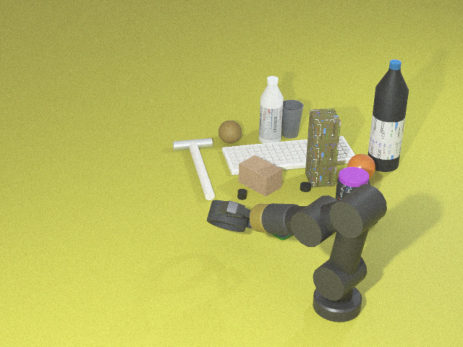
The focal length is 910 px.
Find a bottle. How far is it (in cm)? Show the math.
Location: (388, 119)
Edge pixels: (372, 113), (404, 117)
Size in pixels = sqrt((404 - 372)^2 + (117 - 113)^2) = 32 px
Real size: about 8.4 cm
Depth = focal length * real size / size in pixels = 910 * 8.4 / 32 = 238.9 cm
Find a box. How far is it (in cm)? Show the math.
Location: (260, 175)
Edge pixels: (239, 165), (281, 186)
Size in pixels = sqrt((281 - 239)^2 + (186 - 165)^2) = 47 px
Real size: about 12.4 cm
Depth = focal length * real size / size in pixels = 910 * 12.4 / 47 = 240.1 cm
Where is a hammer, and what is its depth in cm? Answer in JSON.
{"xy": [198, 161], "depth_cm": 246.9}
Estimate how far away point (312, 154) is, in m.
2.373
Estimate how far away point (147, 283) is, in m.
2.067
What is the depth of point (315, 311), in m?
1.988
